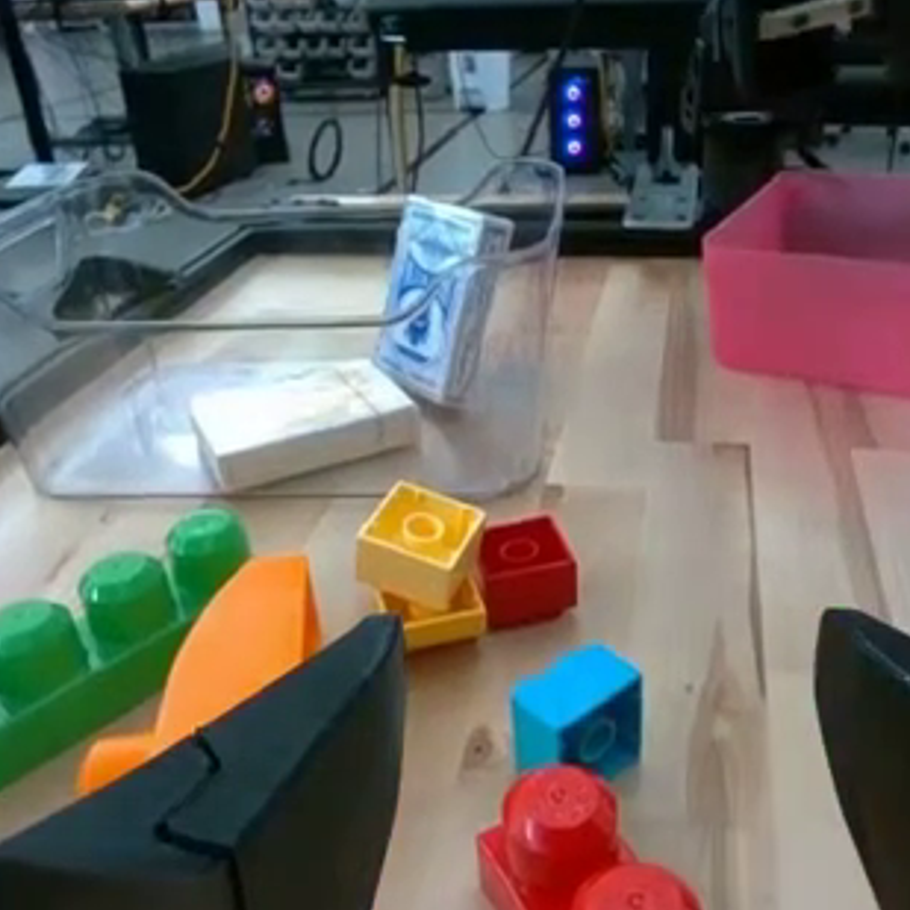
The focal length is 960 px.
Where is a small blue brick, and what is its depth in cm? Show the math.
Position in the image: (581, 702)
Endpoints: (510, 712), (643, 712)
Span in the image = 643 - 510 = 133 px
Actual span ≈ 3.7 cm
Depth = focal length * actual span / span in the image = 960 * 3.7 / 133 = 26.7 cm
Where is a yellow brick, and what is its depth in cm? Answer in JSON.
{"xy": [419, 546], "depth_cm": 29.8}
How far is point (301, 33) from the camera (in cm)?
511.7
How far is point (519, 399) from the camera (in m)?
0.41
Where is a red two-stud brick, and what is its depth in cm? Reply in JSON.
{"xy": [581, 873], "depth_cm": 20.8}
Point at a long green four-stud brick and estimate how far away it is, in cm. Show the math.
Position in the image: (36, 667)
Endpoints: (30, 605), (104, 722)
Span in the image = sqrt((104 - 30)^2 + (722 - 605)^2) = 138 px
Actual span ≈ 4.2 cm
Depth = focal length * actual span / span in the image = 960 * 4.2 / 138 = 29.2 cm
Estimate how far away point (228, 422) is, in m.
0.40
